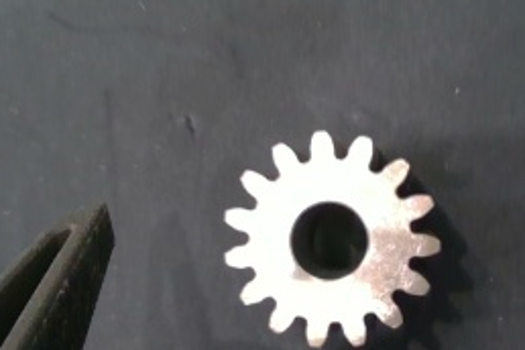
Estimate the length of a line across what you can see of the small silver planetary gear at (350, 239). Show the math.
Real span ≈ 3.6 cm
Endpoints: (249, 239), (436, 239)
Span in pixels = 436 - 249 = 187 px
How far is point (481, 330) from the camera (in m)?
0.15
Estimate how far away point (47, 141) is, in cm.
15.9
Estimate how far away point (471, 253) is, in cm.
14.9
